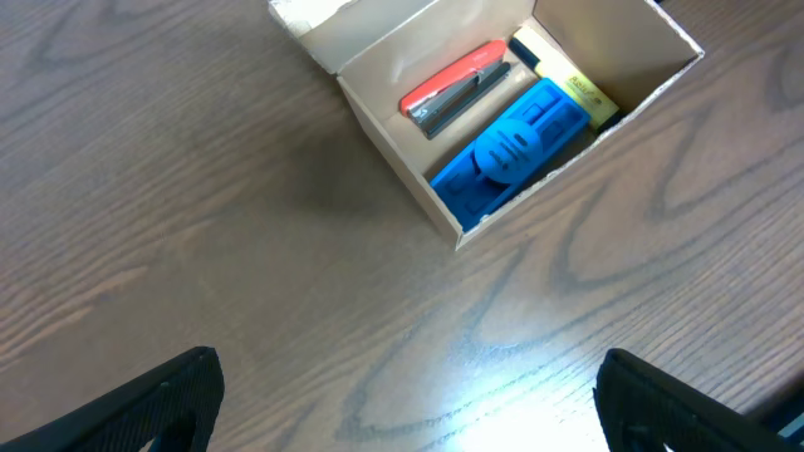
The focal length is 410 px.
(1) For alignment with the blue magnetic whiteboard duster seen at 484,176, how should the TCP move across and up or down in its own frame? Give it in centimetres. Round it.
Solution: right by 6 centimetres and down by 3 centimetres
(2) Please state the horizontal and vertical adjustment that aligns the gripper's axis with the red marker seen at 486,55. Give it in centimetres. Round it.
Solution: right by 7 centimetres and up by 5 centimetres
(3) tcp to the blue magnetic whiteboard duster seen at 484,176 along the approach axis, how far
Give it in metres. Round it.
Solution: 0.24 metres
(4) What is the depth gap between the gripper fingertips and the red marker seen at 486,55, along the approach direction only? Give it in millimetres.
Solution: 303 millimetres
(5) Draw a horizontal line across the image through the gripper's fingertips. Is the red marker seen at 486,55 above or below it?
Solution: above
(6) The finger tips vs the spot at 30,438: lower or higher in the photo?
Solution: higher
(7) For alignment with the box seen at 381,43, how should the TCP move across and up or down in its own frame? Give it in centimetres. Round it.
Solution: left by 2 centimetres and up by 6 centimetres
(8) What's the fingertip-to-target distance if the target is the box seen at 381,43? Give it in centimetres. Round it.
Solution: 23 centimetres
